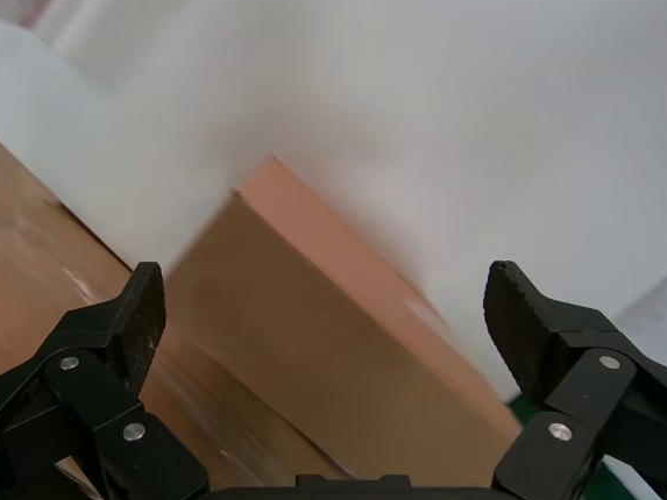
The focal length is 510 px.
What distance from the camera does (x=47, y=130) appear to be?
13.94 inches

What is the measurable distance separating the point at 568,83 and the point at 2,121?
402 mm

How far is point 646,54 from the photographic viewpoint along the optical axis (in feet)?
1.173

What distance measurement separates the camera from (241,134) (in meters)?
0.365

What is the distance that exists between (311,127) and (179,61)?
10.5 cm

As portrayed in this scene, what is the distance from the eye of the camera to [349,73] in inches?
13.74

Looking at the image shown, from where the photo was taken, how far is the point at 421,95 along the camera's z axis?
35.5 centimetres

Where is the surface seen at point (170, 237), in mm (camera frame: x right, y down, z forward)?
(-130, -10, 391)

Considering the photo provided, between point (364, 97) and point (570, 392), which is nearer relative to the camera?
point (570, 392)

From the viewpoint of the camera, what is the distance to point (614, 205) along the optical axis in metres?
0.389

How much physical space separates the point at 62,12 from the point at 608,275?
1.455ft

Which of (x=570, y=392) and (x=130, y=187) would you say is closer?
(x=570, y=392)

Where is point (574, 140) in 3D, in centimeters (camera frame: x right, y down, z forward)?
(16.8, -7.8, 37.3)

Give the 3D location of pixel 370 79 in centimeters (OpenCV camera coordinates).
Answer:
(2.5, -11.7, 35.0)

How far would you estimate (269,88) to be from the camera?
0.355 m

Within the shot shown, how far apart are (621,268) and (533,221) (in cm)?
7.9

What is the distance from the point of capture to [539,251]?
1.300ft

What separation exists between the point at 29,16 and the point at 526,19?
1.093 ft

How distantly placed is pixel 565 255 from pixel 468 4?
19.5 centimetres

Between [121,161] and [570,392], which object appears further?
[121,161]

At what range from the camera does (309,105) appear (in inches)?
14.02
